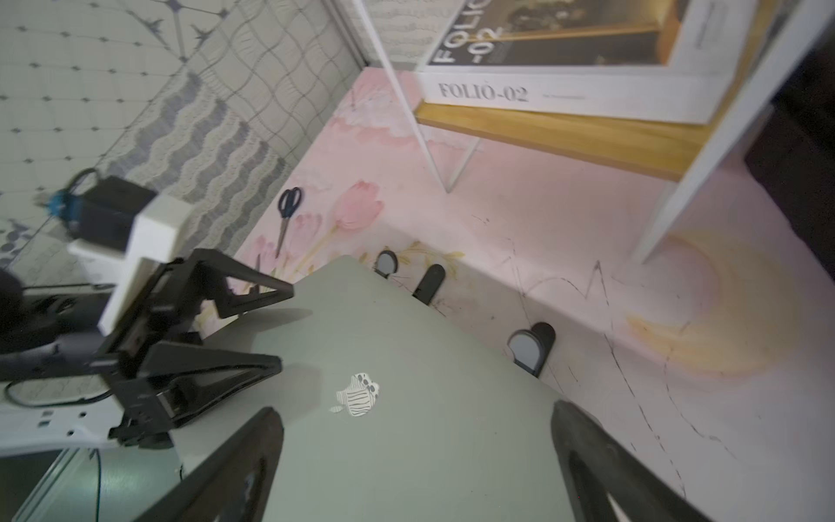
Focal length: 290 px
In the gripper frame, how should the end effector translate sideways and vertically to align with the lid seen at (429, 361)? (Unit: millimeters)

12 mm to the right, 95 mm down

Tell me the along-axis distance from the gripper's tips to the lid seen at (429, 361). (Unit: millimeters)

119 mm

